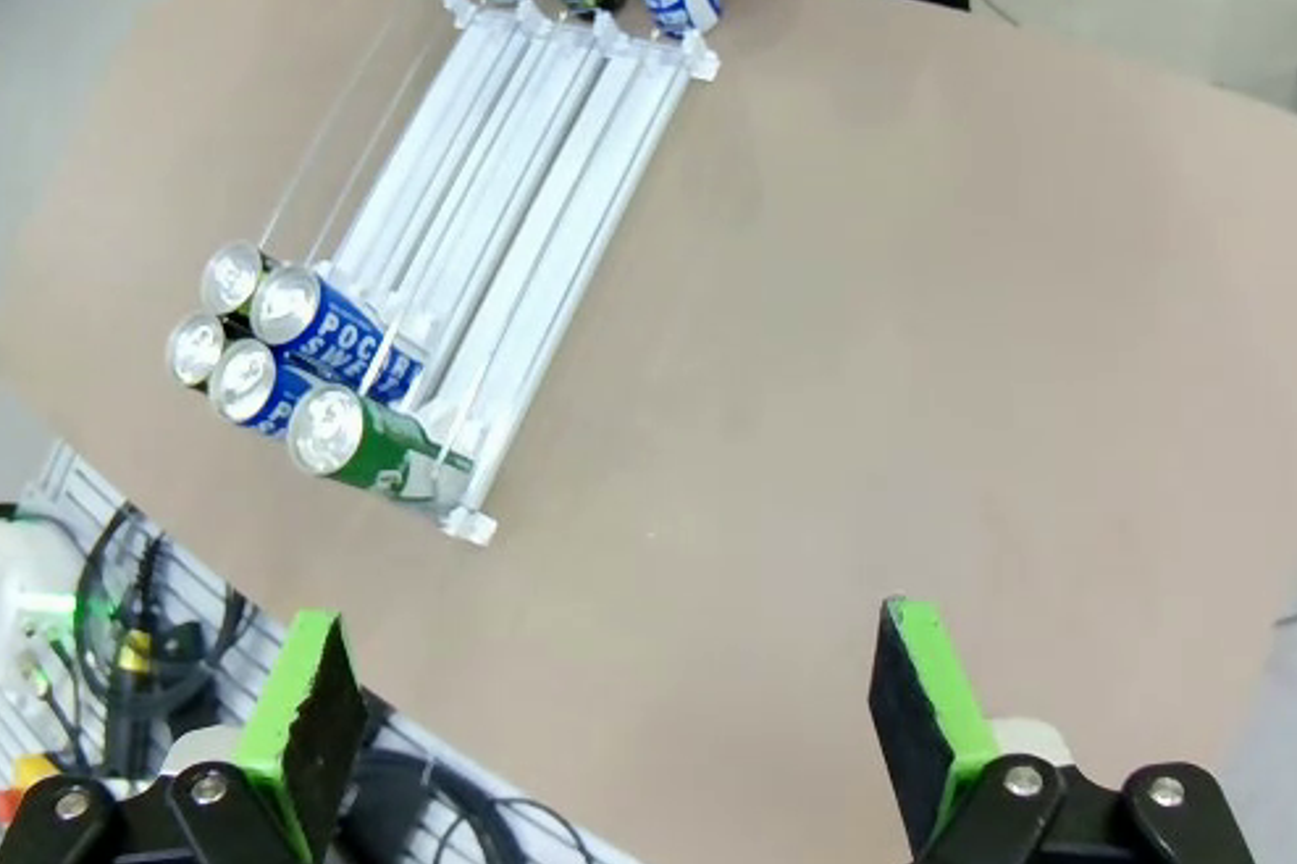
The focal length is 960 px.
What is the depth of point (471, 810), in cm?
68.8
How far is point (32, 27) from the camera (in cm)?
273.6
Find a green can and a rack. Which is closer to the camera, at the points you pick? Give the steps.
Green can: pixel (347, 439), depth ≈ 50.2 cm
Rack: pixel (473, 224), depth ≈ 69.1 cm
Compare the depths: 50.2 < 69.1
Closer to the camera: green can
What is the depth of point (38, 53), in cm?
264.6
